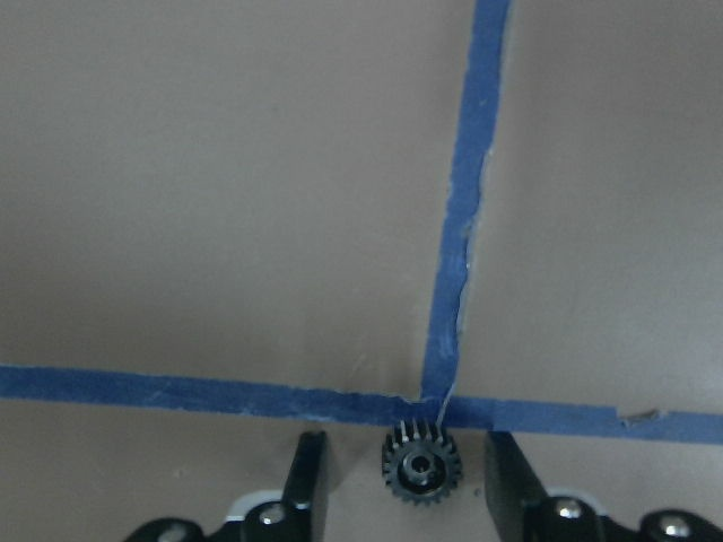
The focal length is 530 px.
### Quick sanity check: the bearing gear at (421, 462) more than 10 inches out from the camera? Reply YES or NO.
NO

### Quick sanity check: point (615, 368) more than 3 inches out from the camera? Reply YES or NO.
YES

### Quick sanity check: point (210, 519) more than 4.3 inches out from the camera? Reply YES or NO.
YES

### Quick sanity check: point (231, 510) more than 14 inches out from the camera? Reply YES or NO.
NO

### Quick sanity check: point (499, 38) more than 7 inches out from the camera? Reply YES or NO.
NO

